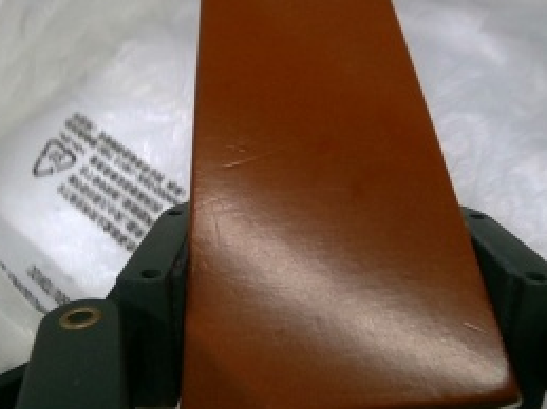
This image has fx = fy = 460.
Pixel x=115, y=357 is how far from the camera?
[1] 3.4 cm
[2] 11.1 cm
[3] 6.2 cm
[3]
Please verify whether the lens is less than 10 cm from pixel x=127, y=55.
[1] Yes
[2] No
[2]
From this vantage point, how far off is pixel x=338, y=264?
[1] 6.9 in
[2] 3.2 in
[2]
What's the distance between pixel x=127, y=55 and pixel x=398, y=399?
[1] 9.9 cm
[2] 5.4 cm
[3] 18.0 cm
[3]
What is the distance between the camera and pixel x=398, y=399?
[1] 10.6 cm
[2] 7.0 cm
[2]
